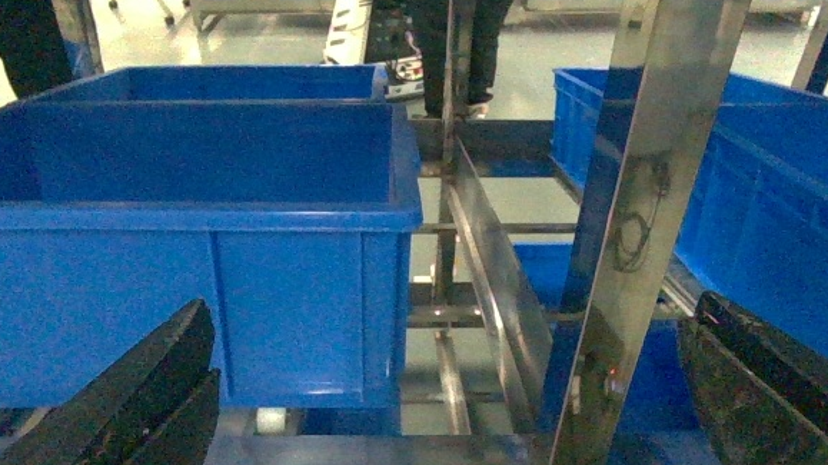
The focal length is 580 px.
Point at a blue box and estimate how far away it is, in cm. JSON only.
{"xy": [143, 83], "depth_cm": 102.1}
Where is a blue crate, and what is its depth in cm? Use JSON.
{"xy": [42, 175], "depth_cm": 70.4}
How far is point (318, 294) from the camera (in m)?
0.401
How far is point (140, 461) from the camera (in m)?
0.074
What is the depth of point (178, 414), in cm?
8.4
